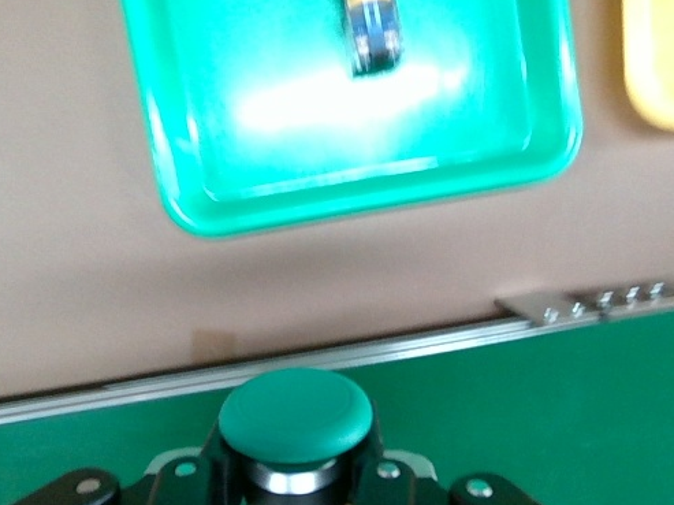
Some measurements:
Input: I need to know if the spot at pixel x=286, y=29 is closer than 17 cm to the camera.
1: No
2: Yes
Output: 1
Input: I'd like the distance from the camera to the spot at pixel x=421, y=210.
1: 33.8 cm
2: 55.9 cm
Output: 1
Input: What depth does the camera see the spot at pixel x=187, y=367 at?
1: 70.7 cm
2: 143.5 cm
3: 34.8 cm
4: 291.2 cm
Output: 3
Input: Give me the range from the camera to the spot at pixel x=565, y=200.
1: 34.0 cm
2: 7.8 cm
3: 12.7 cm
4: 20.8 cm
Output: 1
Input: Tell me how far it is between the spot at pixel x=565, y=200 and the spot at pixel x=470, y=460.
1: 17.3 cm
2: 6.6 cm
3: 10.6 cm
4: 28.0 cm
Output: 1
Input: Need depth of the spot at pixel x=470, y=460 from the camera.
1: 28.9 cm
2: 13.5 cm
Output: 1
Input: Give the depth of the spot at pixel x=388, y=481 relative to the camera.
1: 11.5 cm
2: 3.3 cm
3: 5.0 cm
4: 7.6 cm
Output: 1
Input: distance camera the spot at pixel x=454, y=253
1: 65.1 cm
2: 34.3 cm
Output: 2
